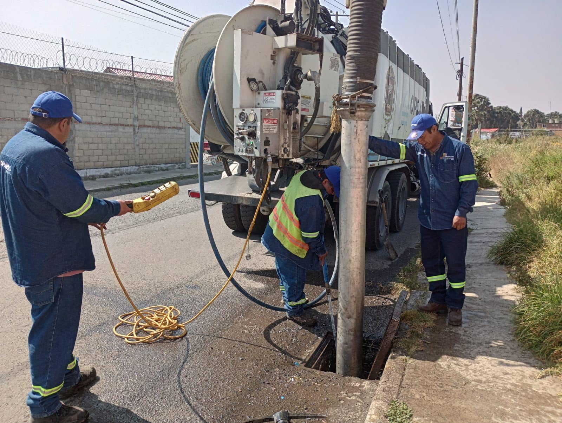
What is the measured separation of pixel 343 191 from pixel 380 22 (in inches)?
43.4

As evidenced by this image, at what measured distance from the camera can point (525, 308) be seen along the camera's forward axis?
3326 millimetres

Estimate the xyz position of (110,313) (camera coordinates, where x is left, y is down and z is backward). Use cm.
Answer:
(154, 92, -383)

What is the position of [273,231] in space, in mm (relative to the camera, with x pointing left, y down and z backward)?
(67, 176, -3777)

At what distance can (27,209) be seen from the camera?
7.54 ft

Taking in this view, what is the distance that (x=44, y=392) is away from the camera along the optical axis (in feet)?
7.68

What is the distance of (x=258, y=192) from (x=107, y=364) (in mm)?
2583

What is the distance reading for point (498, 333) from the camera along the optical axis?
10.6 feet

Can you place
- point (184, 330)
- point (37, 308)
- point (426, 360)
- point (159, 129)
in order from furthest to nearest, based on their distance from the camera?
point (159, 129) → point (184, 330) → point (426, 360) → point (37, 308)

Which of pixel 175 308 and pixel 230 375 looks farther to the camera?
pixel 175 308

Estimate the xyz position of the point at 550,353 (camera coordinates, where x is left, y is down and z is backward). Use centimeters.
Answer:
(-179, 95, -283)

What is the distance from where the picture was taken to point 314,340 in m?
3.51

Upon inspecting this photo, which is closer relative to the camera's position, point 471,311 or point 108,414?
point 108,414

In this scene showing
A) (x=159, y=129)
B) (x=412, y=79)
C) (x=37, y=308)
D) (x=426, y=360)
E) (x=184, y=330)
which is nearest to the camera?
(x=37, y=308)

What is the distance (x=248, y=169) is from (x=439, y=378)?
2675 mm

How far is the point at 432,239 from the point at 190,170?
41.3ft

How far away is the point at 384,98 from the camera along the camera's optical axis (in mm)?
6102

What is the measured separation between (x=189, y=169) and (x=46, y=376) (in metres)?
13.5

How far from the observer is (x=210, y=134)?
521cm

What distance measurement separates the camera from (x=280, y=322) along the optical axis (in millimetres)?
3809

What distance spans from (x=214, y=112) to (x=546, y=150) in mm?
9767

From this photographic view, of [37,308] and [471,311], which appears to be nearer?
[37,308]

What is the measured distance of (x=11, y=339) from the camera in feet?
10.9
